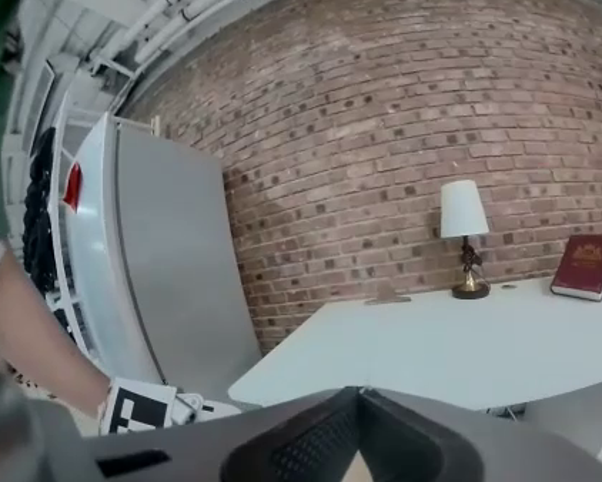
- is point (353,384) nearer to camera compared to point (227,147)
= yes
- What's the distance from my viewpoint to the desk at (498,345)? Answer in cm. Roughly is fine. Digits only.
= 26
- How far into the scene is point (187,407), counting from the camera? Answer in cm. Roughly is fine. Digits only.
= 19
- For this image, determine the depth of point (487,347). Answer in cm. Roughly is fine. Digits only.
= 27
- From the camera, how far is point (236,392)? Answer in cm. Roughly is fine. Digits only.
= 37
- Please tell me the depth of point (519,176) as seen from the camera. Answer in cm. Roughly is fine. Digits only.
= 55
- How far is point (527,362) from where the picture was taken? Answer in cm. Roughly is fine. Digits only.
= 19
